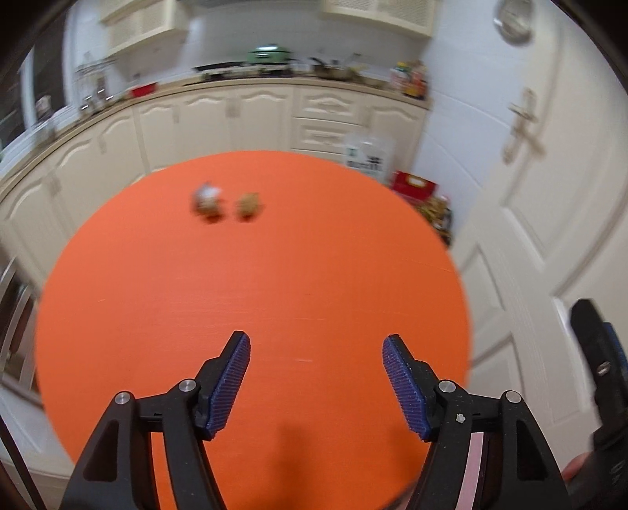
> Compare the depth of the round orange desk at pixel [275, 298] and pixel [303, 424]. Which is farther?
the round orange desk at pixel [275, 298]
